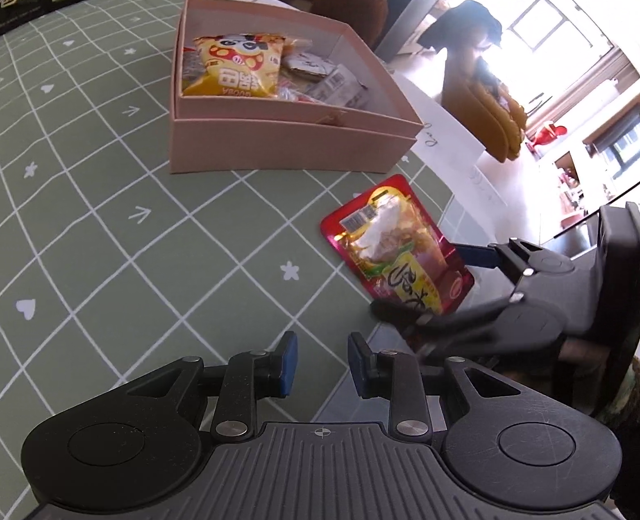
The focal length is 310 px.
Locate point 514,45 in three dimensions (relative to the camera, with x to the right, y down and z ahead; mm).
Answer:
(2662, -2980, 2800)

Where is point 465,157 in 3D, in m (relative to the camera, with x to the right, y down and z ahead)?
(0.201, -0.143, 0.377)

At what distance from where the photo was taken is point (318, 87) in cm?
24.7

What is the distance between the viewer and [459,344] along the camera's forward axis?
0.467ft

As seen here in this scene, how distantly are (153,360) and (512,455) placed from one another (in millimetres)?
167

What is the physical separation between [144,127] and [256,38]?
0.414 feet

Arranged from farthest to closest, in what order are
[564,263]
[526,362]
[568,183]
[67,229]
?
[568,183], [564,263], [67,229], [526,362]

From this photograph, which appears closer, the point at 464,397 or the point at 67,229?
the point at 464,397

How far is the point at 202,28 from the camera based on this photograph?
0.786 feet

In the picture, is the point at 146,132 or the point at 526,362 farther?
the point at 146,132

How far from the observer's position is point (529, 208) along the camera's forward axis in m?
2.388

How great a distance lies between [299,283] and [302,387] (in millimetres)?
68

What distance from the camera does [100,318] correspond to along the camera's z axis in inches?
5.51

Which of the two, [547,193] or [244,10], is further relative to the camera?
[547,193]

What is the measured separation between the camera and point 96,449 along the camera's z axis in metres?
0.043

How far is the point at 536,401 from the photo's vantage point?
0.060 metres

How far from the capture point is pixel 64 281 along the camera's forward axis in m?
0.136

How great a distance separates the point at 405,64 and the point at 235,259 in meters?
3.136

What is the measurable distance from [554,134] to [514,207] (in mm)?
2076

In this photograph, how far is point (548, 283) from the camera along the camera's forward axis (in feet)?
0.542

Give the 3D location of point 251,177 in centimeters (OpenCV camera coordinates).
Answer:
(-5.1, -6.2, 22.2)

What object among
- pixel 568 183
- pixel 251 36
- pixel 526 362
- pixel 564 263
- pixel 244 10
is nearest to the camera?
pixel 526 362

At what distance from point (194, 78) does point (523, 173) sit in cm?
350.2
